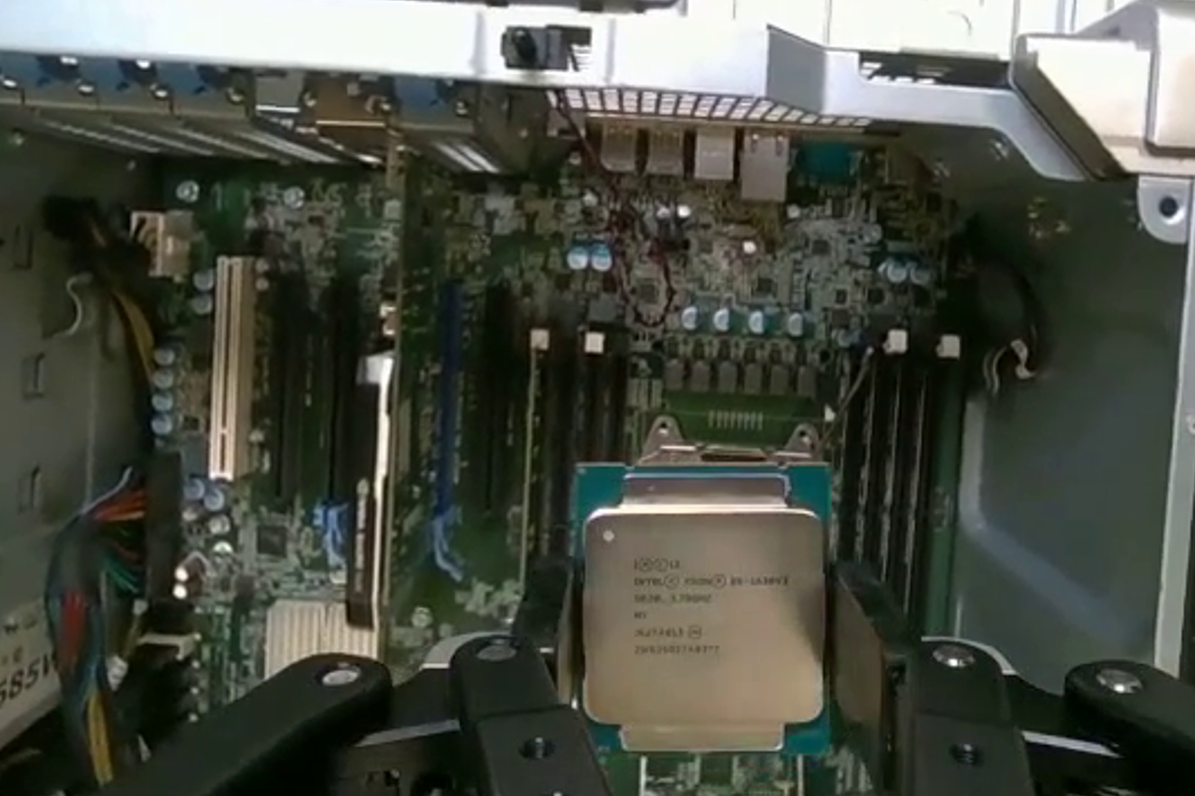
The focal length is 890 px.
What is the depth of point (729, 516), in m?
0.149
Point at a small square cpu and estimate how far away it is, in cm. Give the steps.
Position in the image: (702, 597)
Opposite edges: (702, 465), (702, 750)
Apparent size = 750 - 465 = 285 px
Physical size: about 4.9 cm
Depth = focal length * physical size / apparent size = 890 * 4.9 / 285 = 15.3 cm
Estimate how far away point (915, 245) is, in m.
0.349
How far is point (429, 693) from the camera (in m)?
0.110
